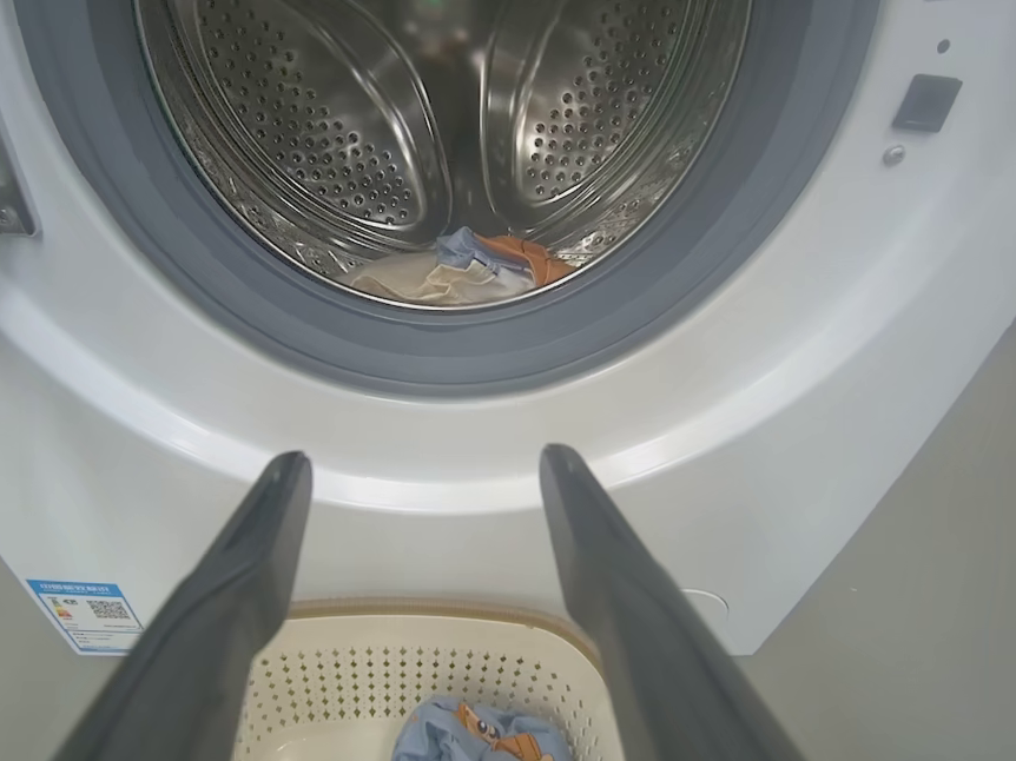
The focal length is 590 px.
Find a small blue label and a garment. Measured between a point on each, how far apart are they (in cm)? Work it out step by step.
Small blue label: pixel (88, 608), depth ~ 43.7 cm
Garment: pixel (475, 753), depth ~ 37.6 cm
Difference in the image plane ~ 29.5 cm
Depth difference = 43.7 - 37.6 = 6.1 cm
Straight-line distance = sqrt(difference in the image plane**2 + depth difference**2) = sqrt(29.5**2 + 6.1**2) = 30.1 cm
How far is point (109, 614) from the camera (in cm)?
44.3
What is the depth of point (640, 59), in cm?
55.6
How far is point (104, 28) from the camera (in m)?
0.232
